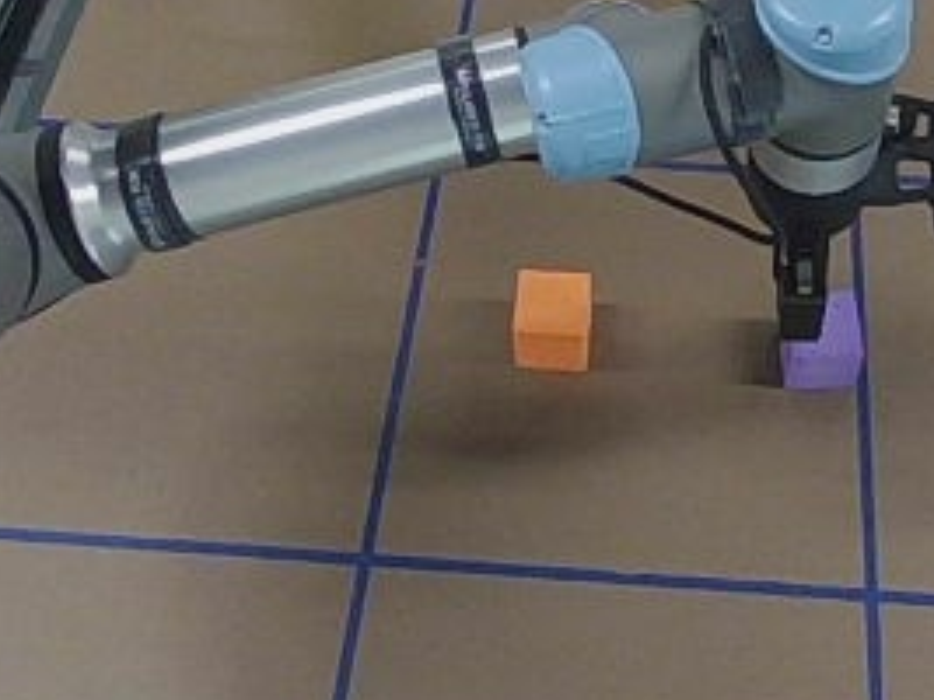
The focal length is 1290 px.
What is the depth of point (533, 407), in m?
1.093
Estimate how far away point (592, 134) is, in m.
0.625
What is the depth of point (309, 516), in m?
1.037
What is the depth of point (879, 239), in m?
1.191
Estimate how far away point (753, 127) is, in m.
0.644
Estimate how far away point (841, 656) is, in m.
0.977
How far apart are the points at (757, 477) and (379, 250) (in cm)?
39.9
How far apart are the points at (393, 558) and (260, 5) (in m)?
0.622
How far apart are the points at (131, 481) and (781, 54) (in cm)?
71.1
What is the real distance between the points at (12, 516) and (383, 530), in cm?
29.9
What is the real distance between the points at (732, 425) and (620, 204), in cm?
24.3
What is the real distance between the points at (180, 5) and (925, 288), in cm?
81.3
